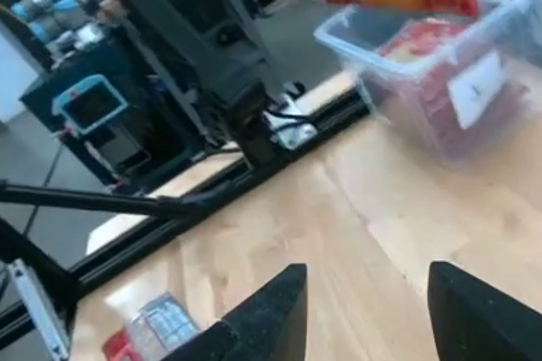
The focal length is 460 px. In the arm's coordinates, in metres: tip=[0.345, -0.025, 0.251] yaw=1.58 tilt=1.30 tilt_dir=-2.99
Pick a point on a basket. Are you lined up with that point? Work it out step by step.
Basket: at (462, 50)
Where the gripper would land if lowered vertically: below the image
Offset right in the image ~ 0.074 m
Offset up in the image ~ 0.342 m
Image right, in the arm's axes = (cos(yaw), sin(yaw)) = (cos(1.58), sin(1.58)) = (-0.009, 1.000)
Image up, in the arm's axes = (-sin(yaw), cos(yaw)) = (-1.000, -0.009)
Move = offset right * image right + offset up * image up = 0.074 * (-0.009, 1.000) + 0.342 * (-1.000, -0.009) = (-0.343, 0.071) m
Goal = tip + move = (0.345, -0.025) + (-0.343, 0.071) = (0.002, 0.046) m
Length of the move = sqrt((-0.343)**2 + 0.071**2) = 0.350 m
Lined up (within 0.02 m)? 0.350 >= 0.02, so no
